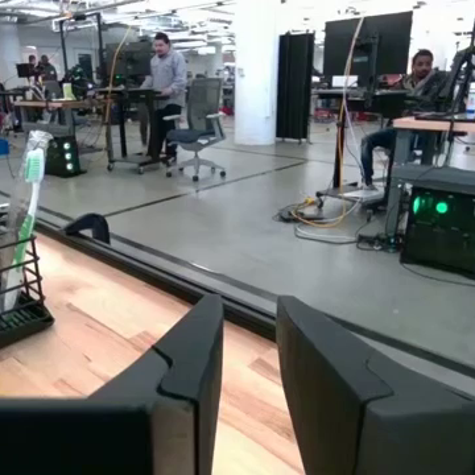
forward reach from the fingertips to the toothbrush at <33, 170> (centimeters): 29.2
L/R offset from the fingertips to the toothbrush at <33, 170> (centimeters; positive means right): -17.4
